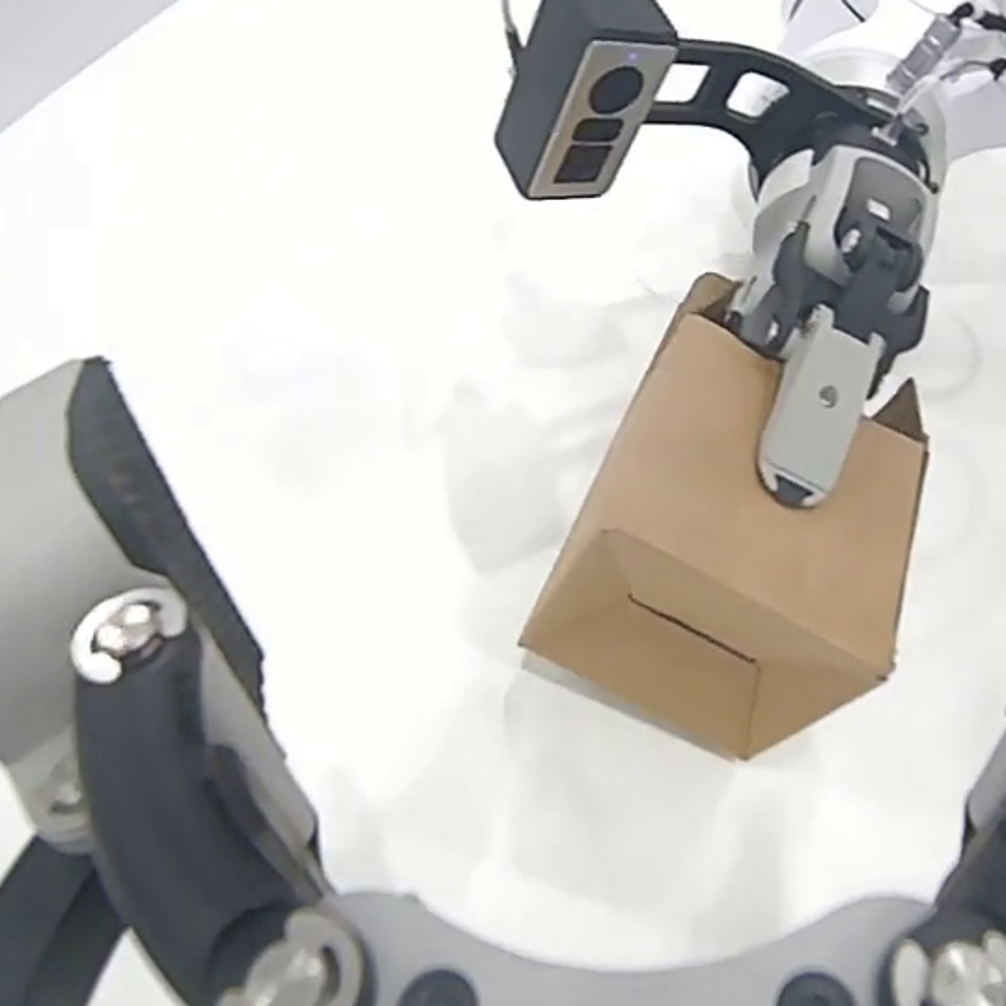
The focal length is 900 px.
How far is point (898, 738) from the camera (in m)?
0.296
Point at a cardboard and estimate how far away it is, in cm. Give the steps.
Location: (728, 614)
Edge pixels: (605, 457), (900, 605)
Span in the image = √((900 - 605)² + (605 - 457)²) = 330 px
Actual span ≈ 8.3 cm
Depth = focal length · actual span / span in the image = 900 · 8.3 / 330 = 22.6 cm
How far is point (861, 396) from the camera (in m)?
0.233
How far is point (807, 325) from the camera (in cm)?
24.8
